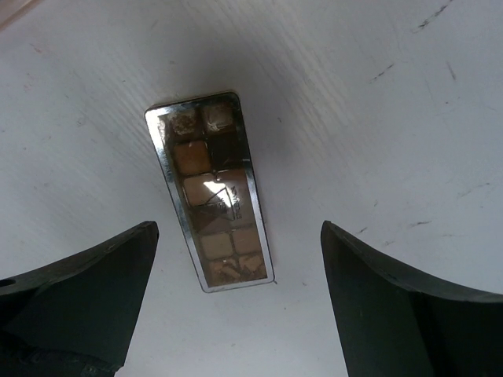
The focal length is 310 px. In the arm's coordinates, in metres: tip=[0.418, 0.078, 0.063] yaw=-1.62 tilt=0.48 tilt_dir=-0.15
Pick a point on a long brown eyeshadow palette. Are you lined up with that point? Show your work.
Long brown eyeshadow palette: at (211, 192)
Where the gripper would land: (238, 193)
Offset right in the image ~ -0.016 m
Offset up in the image ~ 0.001 m
Image right, in the arm's axes = (cos(yaw), sin(yaw)) = (cos(-1.62), sin(-1.62)) = (-0.049, -0.999)
Image up, in the arm's axes = (-sin(yaw), cos(yaw)) = (0.999, -0.049)
Move = offset right * image right + offset up * image up = -0.016 * (-0.049, -0.999) + 0.001 * (0.999, -0.049) = (0.002, 0.016) m
Goal = tip + move = (0.418, 0.078) + (0.002, 0.016) = (0.420, 0.094) m
Length of the move = sqrt(0.002**2 + 0.016**2) = 0.016 m
Lined up (within 0.02 m)? 0.016 < 0.02, so yes
